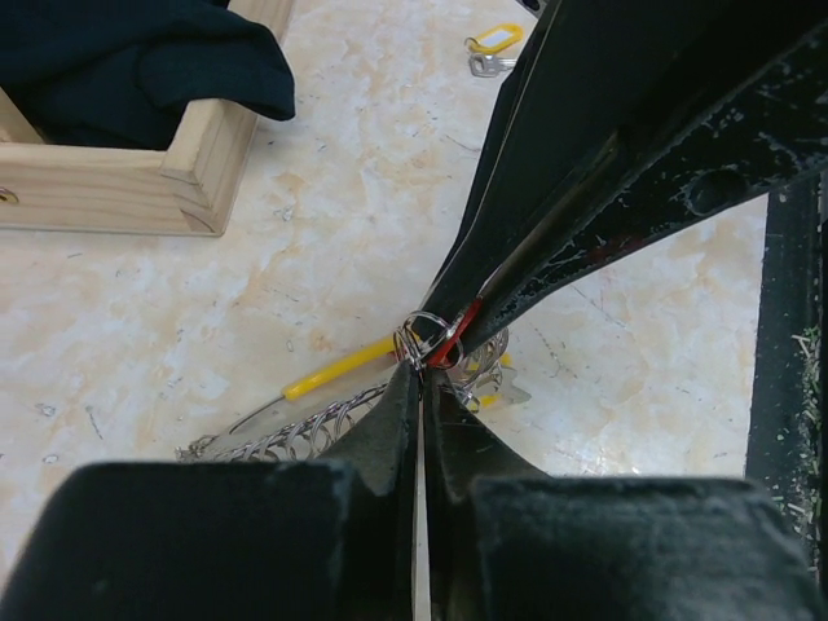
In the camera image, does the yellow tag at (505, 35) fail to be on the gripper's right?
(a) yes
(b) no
b
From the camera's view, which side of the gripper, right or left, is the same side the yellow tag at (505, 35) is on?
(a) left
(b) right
b
